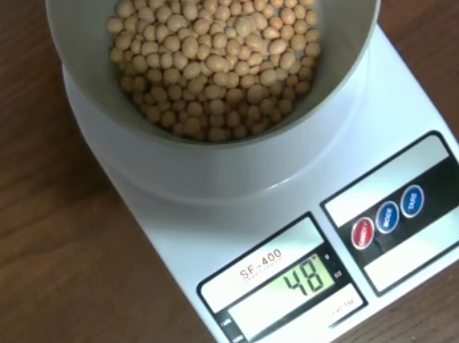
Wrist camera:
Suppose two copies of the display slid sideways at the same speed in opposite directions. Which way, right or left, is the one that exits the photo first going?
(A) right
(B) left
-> (A) right
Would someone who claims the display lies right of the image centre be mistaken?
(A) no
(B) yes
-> (A) no
